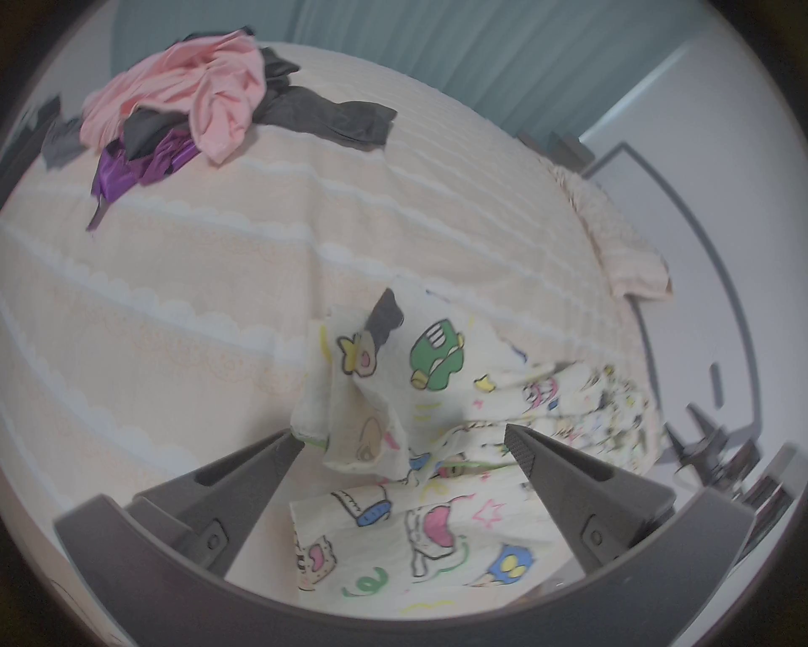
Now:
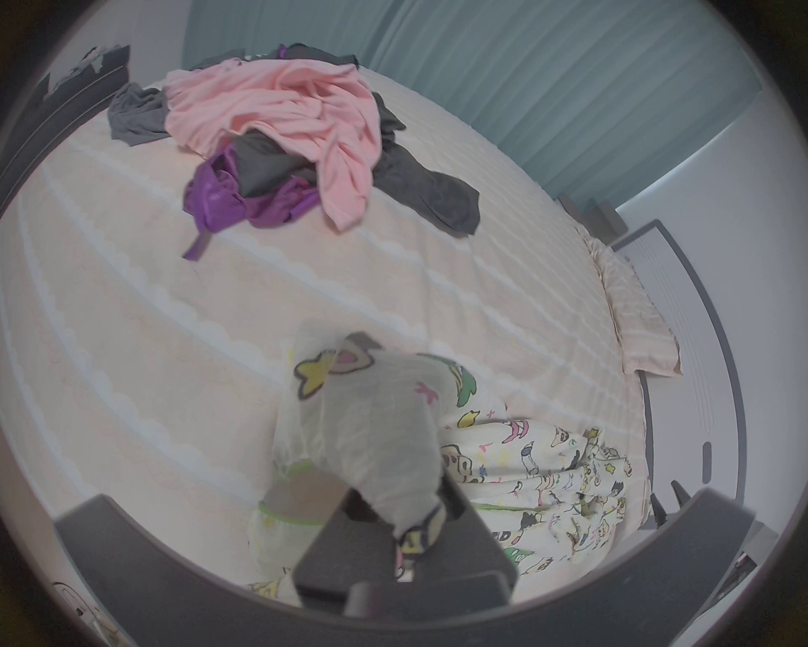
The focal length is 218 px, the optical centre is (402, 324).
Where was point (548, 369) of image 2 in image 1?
[508, 277]
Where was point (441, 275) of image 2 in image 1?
[339, 181]
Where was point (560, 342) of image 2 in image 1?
[522, 251]
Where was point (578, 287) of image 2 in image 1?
[542, 205]
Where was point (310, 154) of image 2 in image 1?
[183, 107]
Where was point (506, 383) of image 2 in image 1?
[441, 288]
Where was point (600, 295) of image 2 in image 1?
[572, 218]
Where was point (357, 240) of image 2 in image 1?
[238, 168]
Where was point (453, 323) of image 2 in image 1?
[353, 224]
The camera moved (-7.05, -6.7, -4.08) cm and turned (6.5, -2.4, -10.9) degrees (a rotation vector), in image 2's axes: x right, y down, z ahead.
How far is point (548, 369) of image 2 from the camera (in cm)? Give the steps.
Match in image 1: (508, 277)
Lens distortion: too large to triangulate
Depth ≈ 27.3 cm
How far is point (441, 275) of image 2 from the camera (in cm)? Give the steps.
Match in image 1: (339, 181)
Lens distortion: too large to triangulate
Depth ≈ 23.7 cm
